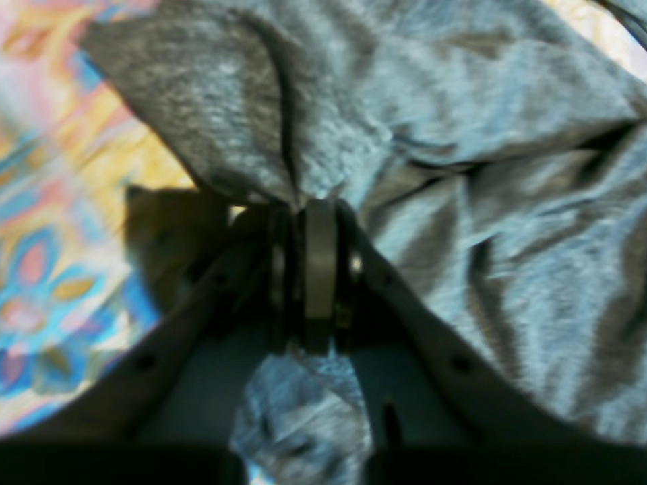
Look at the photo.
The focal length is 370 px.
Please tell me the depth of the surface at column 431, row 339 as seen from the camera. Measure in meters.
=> 0.070
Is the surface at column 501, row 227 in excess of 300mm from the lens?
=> no
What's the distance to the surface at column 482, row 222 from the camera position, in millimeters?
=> 150
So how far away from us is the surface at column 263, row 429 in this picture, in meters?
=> 0.147
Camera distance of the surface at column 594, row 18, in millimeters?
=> 178
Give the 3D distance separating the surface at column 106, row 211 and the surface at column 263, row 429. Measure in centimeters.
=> 10.6
